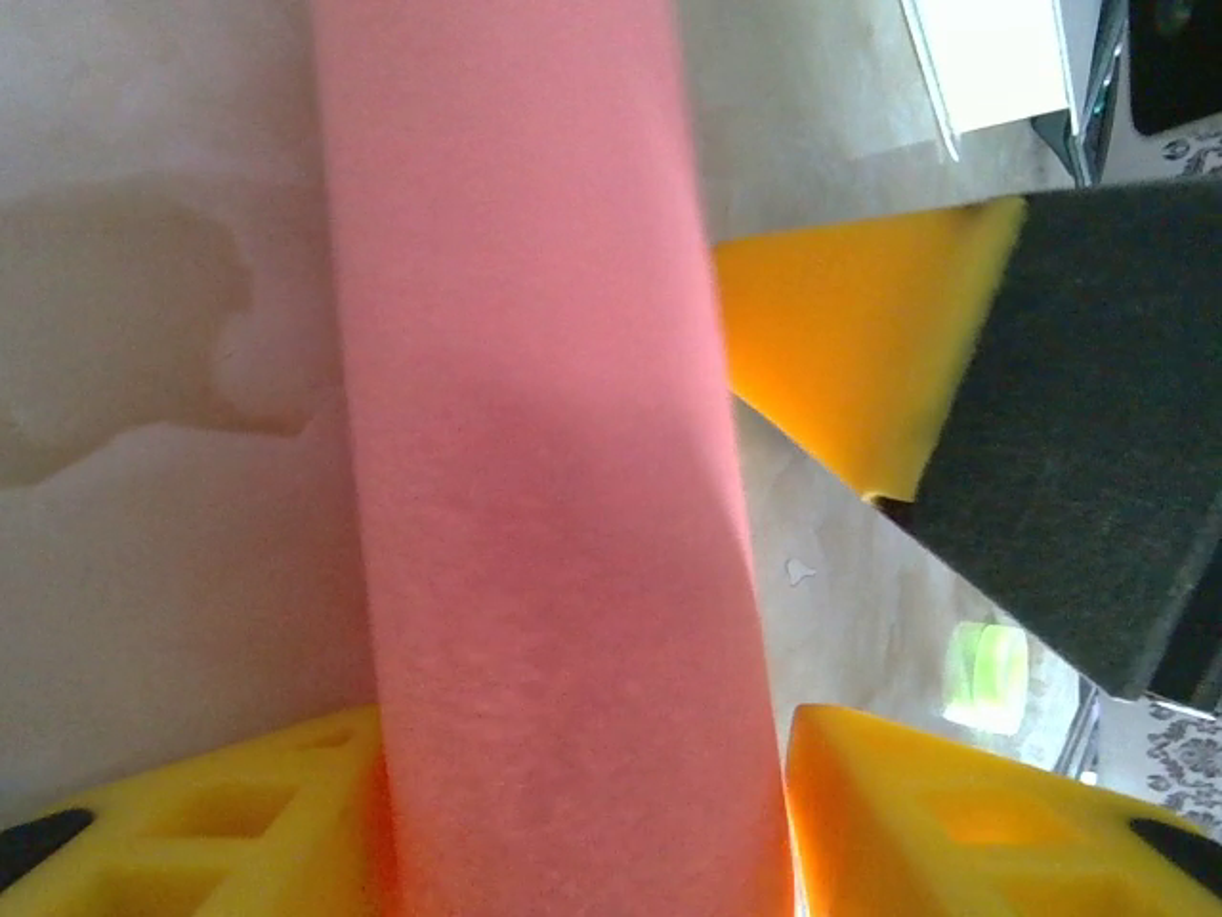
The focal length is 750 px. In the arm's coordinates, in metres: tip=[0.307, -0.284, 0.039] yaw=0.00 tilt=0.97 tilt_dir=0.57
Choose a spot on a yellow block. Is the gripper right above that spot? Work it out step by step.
Yellow block: pixel (854, 319)
Where the gripper would land: (604, 739)
Gap right in the picture ~ 0.010 m
Gap up in the picture ~ 0.050 m
Picture right, in the arm's axes = (cos(yaw), sin(yaw)) = (cos(0.00), sin(0.00)) = (1.000, 0.000)
Picture up, in the arm's axes = (-sin(yaw), cos(yaw)) = (0.000, 1.000)
Move = gap right * picture right + gap up * picture up = 0.010 * (1.000, 0.000) + 0.050 * (0.000, 1.000) = (0.010, 0.050) m
Goal = tip + move = (0.307, -0.284) + (0.010, 0.050) = (0.317, -0.234) m
Distance to move = sqrt(0.010**2 + 0.050**2) = 0.051 m
Lined up (within 0.02 m)? 0.051 >= 0.02, so no
